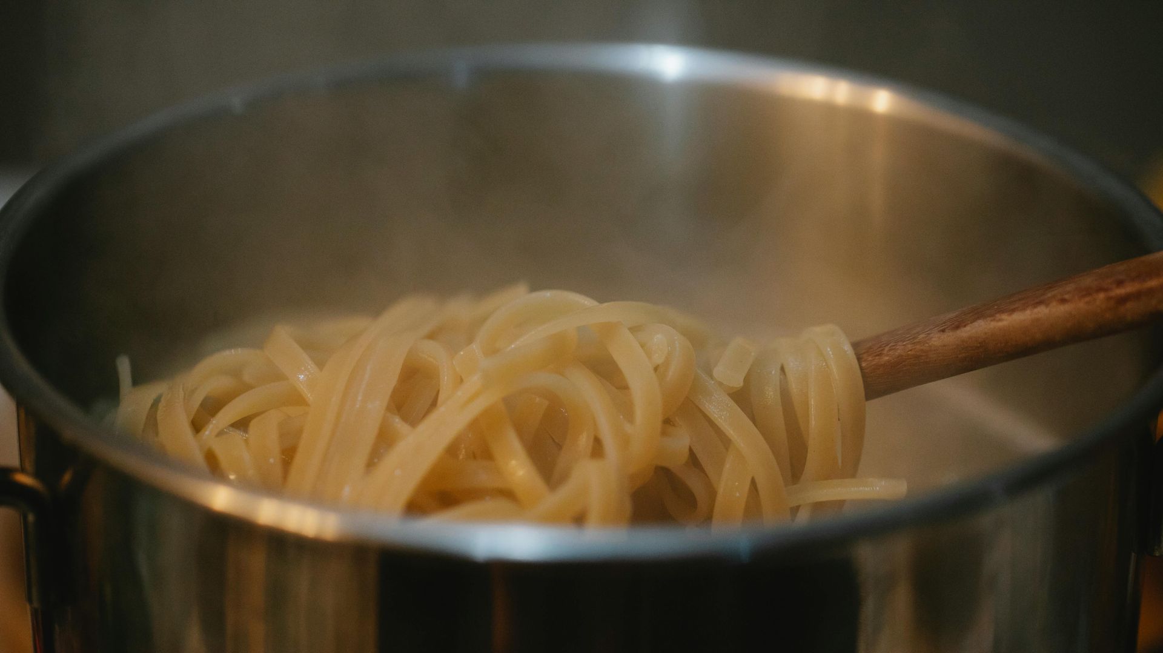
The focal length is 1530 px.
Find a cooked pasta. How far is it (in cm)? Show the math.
Pixel: (523, 414)
Edge pixels: (121, 401), (859, 425)
Apparent size = √((859 - 121)² + (425 - 401)²) = 738 px
Physical size ≈ 14.5 cm
Distance = focal length × physical size / apparent size = 1530 × 14.5 / 738 = 30.1 cm
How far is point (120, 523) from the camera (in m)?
0.24
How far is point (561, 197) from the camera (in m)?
0.39
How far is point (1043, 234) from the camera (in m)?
0.33
